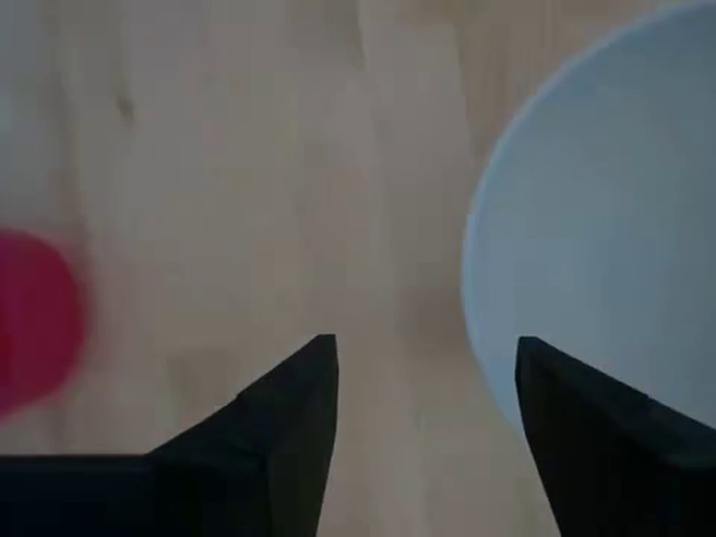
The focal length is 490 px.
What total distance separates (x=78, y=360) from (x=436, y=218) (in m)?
0.220

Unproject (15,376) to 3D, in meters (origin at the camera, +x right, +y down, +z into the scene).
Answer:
(-0.182, 0.057, 0.260)

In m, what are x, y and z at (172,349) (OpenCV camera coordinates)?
(-0.100, 0.044, 0.264)

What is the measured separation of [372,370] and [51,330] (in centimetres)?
18.8

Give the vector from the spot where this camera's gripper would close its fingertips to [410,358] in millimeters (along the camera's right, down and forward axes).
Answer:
(11, 23, 117)

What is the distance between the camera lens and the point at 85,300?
280 millimetres

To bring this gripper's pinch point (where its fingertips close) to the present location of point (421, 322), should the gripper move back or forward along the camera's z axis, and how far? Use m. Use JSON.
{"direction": "forward", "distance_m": 0.116}

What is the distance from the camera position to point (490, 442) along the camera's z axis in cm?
21.6

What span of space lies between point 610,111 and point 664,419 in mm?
124

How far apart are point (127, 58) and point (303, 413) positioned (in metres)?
0.268

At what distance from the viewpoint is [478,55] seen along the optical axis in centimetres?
21.5

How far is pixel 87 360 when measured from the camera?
280 millimetres

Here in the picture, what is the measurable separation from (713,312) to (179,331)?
0.250m

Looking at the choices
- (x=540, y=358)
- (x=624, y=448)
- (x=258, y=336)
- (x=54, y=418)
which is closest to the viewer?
(x=624, y=448)

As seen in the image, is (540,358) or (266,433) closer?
(266,433)

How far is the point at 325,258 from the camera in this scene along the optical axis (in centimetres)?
23.8

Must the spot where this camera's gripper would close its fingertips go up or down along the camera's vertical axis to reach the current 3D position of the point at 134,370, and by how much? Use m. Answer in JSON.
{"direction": "down", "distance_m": 0.038}

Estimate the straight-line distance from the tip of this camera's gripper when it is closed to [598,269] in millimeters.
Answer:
119

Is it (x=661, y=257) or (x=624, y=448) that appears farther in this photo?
(x=661, y=257)

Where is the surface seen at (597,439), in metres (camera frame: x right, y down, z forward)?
(0.034, 0.024, 0.067)

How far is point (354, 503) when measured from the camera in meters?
0.235

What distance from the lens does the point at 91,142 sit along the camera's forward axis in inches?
10.97

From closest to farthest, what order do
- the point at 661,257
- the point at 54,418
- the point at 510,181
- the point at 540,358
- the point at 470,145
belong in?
the point at 540,358, the point at 510,181, the point at 661,257, the point at 470,145, the point at 54,418

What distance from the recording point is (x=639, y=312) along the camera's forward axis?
193 millimetres

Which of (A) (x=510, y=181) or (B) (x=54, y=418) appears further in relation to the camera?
(B) (x=54, y=418)

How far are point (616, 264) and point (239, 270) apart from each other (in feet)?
0.579

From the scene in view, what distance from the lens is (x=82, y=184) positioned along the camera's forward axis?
281 millimetres
